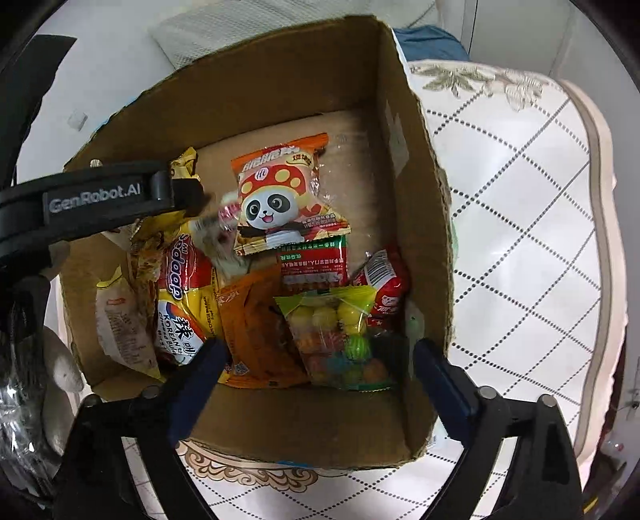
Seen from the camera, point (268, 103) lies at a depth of 7 inches.
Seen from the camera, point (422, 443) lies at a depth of 4 inches.
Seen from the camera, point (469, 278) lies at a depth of 7 inches.
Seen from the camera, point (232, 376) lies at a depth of 8 inches.
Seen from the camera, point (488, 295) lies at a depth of 7 inches.
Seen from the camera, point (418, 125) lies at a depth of 4 inches.
